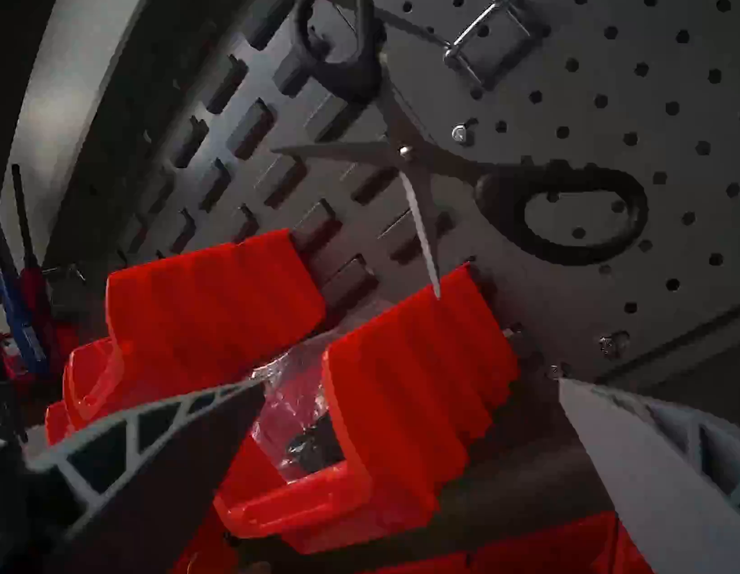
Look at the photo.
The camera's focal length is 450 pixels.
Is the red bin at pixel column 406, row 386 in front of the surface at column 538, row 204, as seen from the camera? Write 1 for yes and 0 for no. 1
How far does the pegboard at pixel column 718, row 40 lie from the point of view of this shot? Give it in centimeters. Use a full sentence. The range from the camera to the pegboard at pixel column 718, row 40 is 17.2 centimeters.
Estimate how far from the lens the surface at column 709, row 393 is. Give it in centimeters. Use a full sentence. The surface at column 709, row 393 has a depth from the camera of 21.2 centimeters.
